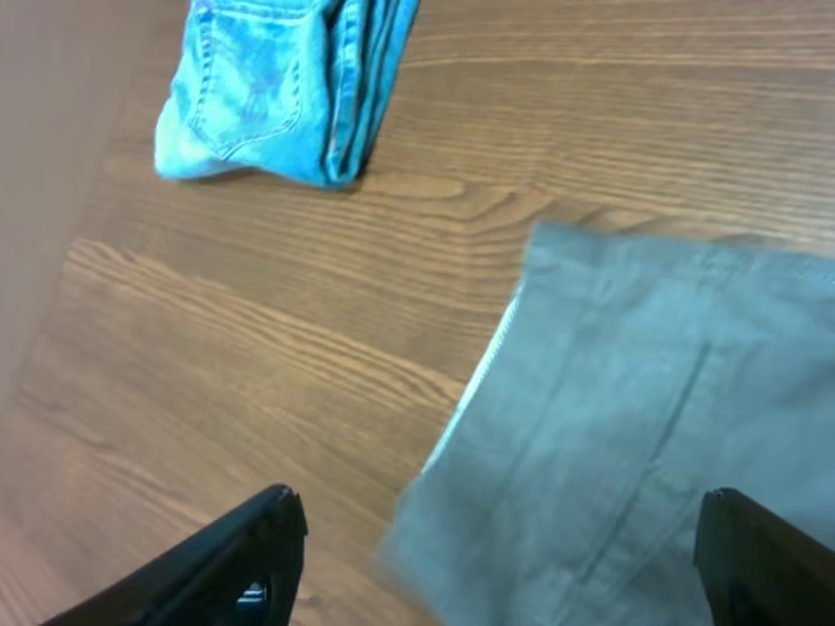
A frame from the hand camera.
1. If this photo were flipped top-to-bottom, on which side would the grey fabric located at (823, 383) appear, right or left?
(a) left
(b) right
b
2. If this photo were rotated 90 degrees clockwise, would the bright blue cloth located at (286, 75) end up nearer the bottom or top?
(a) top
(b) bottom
a
